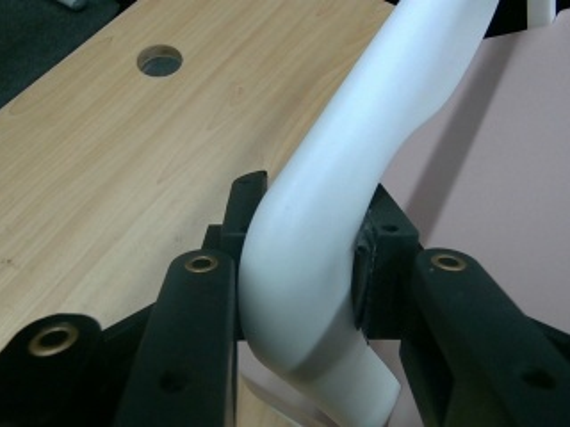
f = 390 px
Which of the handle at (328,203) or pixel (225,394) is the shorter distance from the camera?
Pixel (225,394).
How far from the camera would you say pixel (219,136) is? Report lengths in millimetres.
Approximately 386 mm.
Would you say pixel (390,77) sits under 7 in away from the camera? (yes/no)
Yes.
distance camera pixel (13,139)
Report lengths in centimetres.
Approximately 36.3 cm.
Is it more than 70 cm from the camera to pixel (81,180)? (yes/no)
No.
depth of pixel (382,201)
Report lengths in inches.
Approximately 4.0 in.
